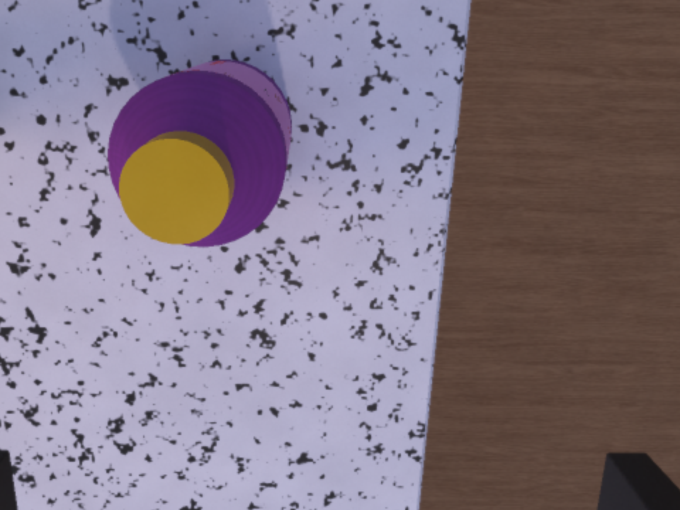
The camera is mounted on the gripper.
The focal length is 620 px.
Tell me how far it is between the spot at pixel (505, 67) and the bottle located at (201, 153).
A) 166 inches B) 18 inches C) 80 inches D) 38 inches

D

quick check: the spot at pixel (77, 102) or the spot at pixel (176, 109) closer to cam?
A) the spot at pixel (176, 109) B) the spot at pixel (77, 102)

A

Please report the distance between the lens and the bottle located at (201, 153).
A) 28 inches B) 6 inches C) 3 inches D) 13 inches

B

Relative to the camera, is the spot at pixel (281, 299) farther off than the spot at pixel (479, 377)?
A) Yes B) No

B

